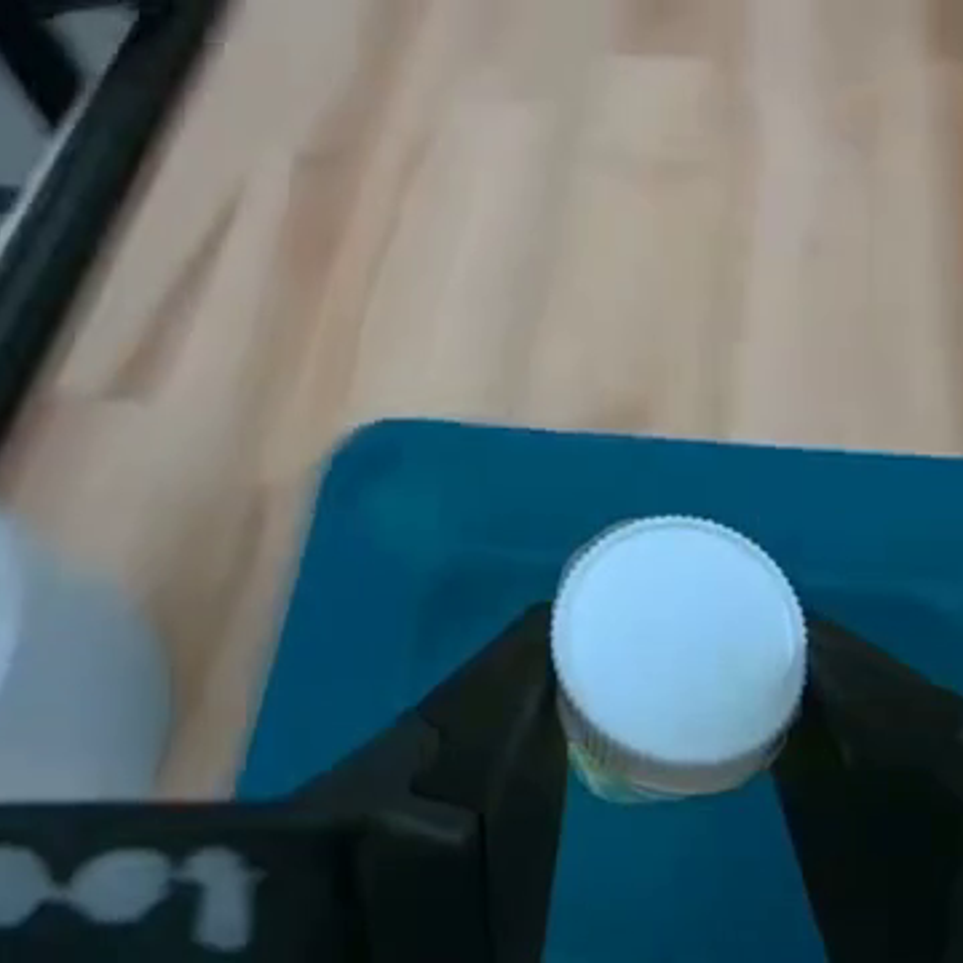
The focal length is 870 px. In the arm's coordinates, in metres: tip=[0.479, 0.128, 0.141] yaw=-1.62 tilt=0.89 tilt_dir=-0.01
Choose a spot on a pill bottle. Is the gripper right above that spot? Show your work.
Pill bottle: pixel (675, 651)
Spot straight below the gripper: (675, 640)
Gap right in the image ~ -0.001 m
Gap up in the image ~ -0.009 m
Image right, in the arm's axes = (cos(yaw), sin(yaw)) = (cos(-1.62), sin(-1.62)) = (-0.049, -0.999)
Image up, in the arm's axes = (-sin(yaw), cos(yaw)) = (0.999, -0.049)
Move = gap right * image right + gap up * image up = -0.001 * (-0.049, -0.999) + (-0.009) * (0.999, -0.049) = (-0.009, 0.001) m
New position = tip + move = (0.479, 0.128) + (-0.009, 0.001) = (0.470, 0.129) m
Length of the move = sqrt((-0.009)**2 + 0.001**2) = 0.009 m
Lined up (within 0.02 m)? 0.009 < 0.02, so yes
